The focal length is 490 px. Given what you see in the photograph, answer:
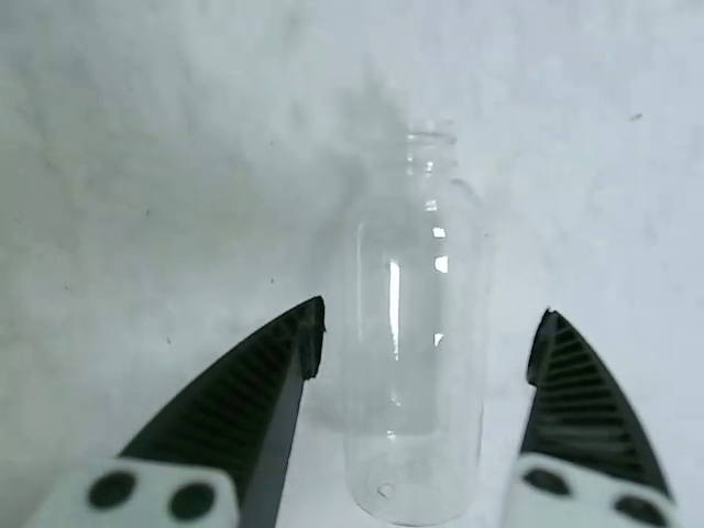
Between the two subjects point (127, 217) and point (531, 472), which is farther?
point (127, 217)

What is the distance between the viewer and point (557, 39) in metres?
0.147

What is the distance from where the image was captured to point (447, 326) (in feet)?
0.546

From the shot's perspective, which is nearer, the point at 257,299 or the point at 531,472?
the point at 531,472

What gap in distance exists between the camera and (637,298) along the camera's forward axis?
16.6 cm

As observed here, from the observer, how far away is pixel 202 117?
0.490 feet

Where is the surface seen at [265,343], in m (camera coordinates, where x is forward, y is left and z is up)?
(0.116, 0.023, -0.019)

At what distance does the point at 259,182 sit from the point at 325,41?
0.046m

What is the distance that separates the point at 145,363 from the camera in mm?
167

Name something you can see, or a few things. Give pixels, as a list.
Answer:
- uncapped clear bottle [413,330]

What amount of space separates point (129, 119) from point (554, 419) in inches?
5.50

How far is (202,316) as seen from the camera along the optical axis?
0.164m

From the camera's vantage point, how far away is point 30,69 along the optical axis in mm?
145

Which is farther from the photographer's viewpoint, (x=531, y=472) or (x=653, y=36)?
(x=653, y=36)

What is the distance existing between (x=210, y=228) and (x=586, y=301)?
125mm

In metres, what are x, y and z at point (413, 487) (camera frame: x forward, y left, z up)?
(0.178, -0.018, -0.080)

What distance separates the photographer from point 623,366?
0.171m

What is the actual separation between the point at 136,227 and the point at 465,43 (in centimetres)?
11.5
